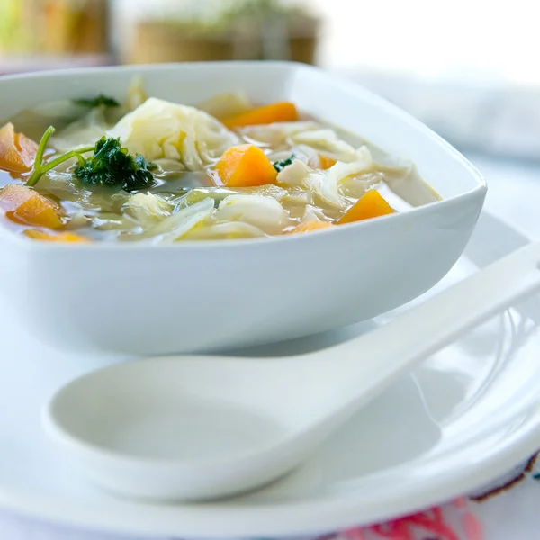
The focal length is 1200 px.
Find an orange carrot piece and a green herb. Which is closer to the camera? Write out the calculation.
Orange carrot piece: at (265, 115), depth: about 46.4 cm
Green herb: at (99, 166), depth: about 38.7 cm
Compare the depths: 38.7 < 46.4
Answer: green herb
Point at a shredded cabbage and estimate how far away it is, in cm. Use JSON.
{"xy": [174, 133], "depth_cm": 41.8}
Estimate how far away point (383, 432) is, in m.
0.31
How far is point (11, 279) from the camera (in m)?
0.31
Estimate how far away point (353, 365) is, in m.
0.32
